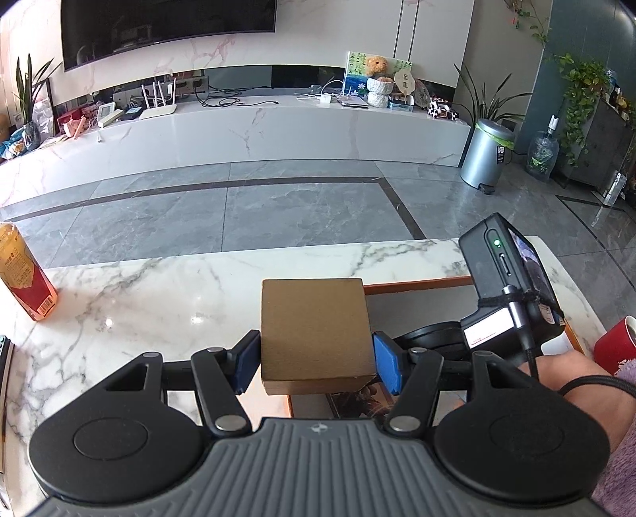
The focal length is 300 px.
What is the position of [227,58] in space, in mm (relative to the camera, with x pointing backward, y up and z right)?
(-1237, 1104, -481)

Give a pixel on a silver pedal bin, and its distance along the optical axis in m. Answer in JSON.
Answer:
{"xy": [487, 155], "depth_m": 1.396}

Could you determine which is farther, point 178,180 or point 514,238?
point 178,180

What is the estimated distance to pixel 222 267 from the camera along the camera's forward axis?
0.401 metres

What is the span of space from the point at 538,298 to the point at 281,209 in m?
1.122

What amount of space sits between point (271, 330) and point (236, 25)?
61.26 inches

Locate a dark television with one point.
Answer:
(167, 28)

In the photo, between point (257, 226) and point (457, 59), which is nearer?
point (257, 226)

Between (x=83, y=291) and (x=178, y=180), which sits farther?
(x=178, y=180)

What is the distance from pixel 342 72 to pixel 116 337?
171.0 centimetres

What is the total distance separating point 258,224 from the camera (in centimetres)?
110.9

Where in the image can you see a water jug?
(542, 153)

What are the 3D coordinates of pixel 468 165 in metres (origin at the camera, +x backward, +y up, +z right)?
(-1.539, 0.605, 0.895)

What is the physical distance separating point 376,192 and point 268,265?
3.489ft

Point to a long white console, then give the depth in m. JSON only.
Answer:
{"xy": [278, 131], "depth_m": 1.382}

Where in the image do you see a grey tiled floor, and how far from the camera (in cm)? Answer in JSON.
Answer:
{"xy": [238, 214], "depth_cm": 114.5}

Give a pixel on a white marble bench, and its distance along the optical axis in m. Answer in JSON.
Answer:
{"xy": [167, 294], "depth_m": 0.358}

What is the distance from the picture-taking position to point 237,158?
4.726 feet

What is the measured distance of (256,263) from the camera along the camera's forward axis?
412 millimetres

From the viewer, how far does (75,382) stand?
24.7 cm

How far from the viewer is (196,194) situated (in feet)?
4.015

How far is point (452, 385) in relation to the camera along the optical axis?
90 mm

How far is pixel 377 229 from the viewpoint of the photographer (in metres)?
1.160
